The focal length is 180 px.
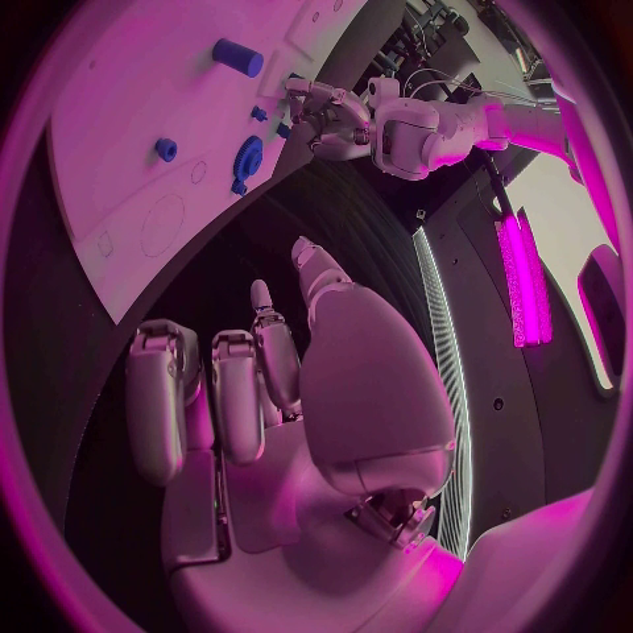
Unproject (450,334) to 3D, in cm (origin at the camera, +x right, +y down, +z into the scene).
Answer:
(115.1, 12.1, 121.2)

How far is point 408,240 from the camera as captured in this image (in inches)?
86.19

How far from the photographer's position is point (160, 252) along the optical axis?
164 mm

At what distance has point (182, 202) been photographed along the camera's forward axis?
15.9 centimetres

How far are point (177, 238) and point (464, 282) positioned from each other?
6.272 feet

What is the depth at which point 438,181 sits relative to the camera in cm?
190.3

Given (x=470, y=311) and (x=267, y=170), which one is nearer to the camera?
(x=267, y=170)

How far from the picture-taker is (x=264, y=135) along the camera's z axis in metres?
0.231

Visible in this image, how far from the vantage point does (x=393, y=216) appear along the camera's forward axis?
2260 mm

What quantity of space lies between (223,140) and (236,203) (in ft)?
0.537

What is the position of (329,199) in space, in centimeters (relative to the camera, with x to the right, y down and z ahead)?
(12.6, -67.2, 118.0)

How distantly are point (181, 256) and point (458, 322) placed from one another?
1719 millimetres

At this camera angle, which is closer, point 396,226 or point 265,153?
point 265,153

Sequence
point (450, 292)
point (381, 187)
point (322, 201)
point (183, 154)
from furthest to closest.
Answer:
point (381, 187) → point (450, 292) → point (322, 201) → point (183, 154)

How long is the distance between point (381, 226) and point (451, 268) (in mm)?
819

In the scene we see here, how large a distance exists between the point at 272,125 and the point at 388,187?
2.652m

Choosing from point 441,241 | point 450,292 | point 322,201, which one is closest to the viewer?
point 322,201

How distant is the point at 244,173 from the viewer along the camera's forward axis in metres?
0.234

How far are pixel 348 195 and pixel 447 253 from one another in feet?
4.022

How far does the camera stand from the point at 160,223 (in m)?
0.140

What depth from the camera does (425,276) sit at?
1.808m

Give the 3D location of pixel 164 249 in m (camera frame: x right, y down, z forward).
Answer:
(-0.181, -0.065, 0.169)

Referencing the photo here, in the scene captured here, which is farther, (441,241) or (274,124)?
(441,241)
